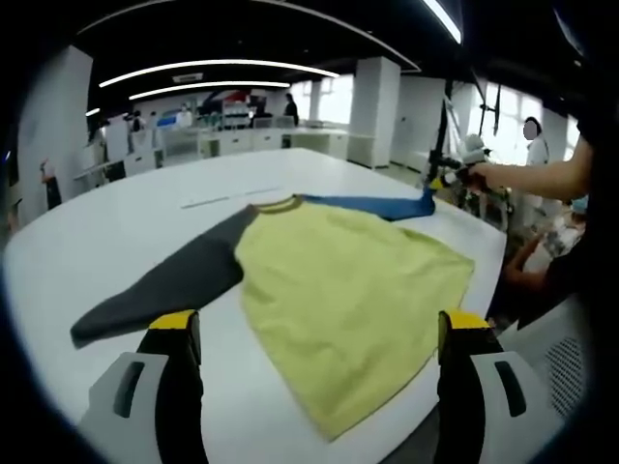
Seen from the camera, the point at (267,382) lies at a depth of 15 cm.
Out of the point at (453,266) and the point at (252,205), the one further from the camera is the point at (252,205).
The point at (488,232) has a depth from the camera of 45 cm.
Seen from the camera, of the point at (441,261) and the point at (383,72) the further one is the point at (383,72).
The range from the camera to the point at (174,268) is 25 cm.
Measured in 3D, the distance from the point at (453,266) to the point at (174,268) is 46 cm.
